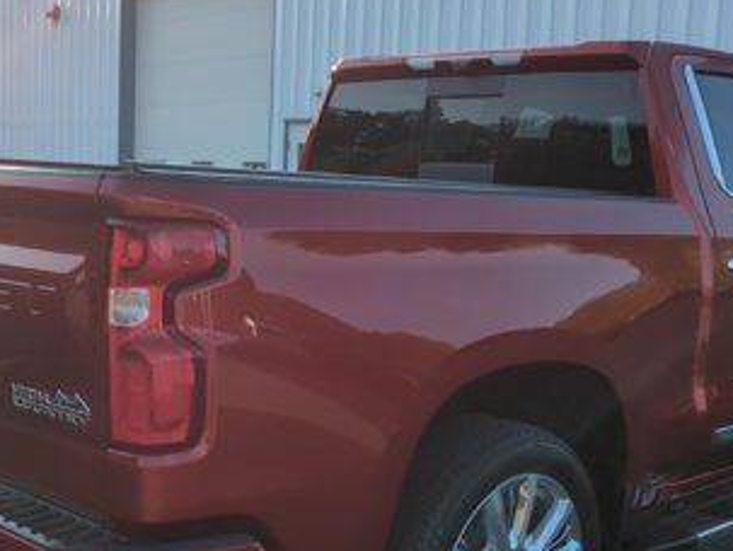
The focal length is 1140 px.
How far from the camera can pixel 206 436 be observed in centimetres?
233

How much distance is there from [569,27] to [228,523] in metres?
9.36

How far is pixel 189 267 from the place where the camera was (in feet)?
7.60

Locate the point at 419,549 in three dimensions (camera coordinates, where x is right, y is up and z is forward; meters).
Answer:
(0.13, -0.66, 2.72)

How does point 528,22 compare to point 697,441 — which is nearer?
point 697,441

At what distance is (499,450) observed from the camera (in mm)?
2898

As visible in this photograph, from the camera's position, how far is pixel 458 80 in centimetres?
423

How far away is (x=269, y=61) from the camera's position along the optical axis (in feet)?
46.8

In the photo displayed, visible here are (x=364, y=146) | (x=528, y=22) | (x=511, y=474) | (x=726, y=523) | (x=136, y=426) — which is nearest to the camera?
(x=136, y=426)

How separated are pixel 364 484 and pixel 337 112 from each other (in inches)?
94.7

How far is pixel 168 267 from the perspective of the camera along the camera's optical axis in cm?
230

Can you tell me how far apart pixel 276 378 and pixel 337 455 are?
262 millimetres

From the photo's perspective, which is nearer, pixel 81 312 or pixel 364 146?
pixel 81 312

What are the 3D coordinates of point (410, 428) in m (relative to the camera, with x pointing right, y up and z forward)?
(0.10, -0.37, 2.69)

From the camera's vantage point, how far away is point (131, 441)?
231 cm

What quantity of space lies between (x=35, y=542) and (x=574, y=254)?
1.57 m

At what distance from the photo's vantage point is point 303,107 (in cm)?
1349

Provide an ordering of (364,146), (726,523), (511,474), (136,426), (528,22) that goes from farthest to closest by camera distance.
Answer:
1. (528,22)
2. (364,146)
3. (726,523)
4. (511,474)
5. (136,426)

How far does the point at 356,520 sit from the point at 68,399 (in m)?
0.71

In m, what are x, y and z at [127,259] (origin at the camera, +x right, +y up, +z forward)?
(-0.48, 0.03, 2.31)

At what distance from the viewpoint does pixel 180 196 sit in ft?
7.61

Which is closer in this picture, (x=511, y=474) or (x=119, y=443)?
(x=119, y=443)

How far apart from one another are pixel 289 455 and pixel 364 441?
215 millimetres
